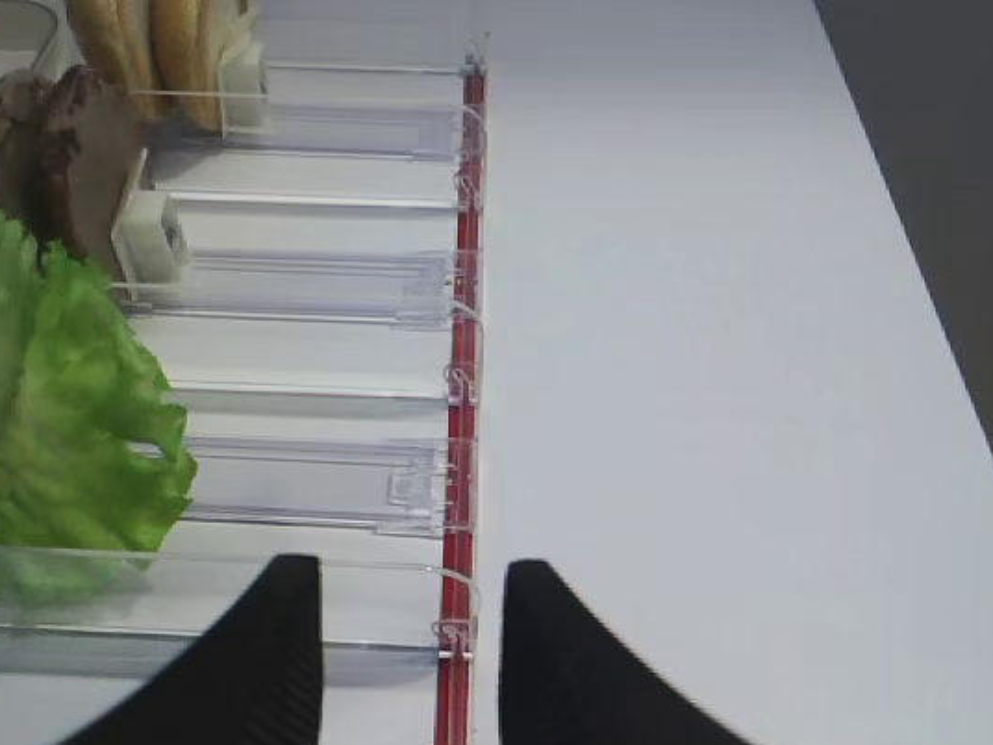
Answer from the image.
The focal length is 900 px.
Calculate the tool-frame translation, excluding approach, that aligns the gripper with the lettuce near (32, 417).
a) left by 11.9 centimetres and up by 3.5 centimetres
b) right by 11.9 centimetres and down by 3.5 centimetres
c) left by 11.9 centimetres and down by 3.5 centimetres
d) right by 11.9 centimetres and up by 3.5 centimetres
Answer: c
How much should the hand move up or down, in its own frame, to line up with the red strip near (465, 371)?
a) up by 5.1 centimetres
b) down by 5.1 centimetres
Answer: b
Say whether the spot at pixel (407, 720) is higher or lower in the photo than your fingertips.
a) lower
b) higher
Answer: a
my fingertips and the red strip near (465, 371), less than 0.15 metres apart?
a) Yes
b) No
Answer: b
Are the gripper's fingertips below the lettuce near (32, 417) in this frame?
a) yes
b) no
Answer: a
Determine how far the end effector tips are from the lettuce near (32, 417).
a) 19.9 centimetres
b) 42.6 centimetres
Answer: a
